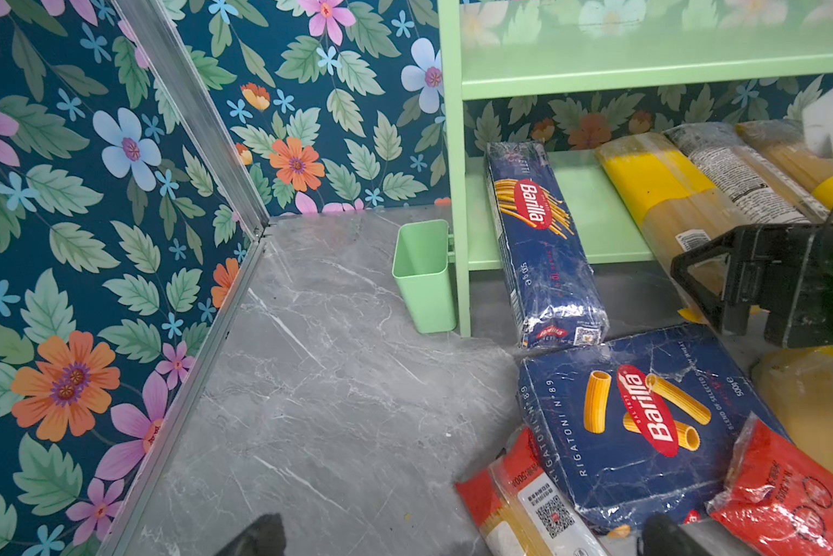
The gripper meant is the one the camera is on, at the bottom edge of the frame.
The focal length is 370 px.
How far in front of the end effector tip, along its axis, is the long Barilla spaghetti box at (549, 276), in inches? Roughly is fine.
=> 8
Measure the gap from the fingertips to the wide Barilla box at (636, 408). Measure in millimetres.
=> 281
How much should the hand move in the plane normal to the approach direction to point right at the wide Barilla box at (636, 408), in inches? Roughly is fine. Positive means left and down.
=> -6, 5
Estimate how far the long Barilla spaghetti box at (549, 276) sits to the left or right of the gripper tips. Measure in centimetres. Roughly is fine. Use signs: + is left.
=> -7
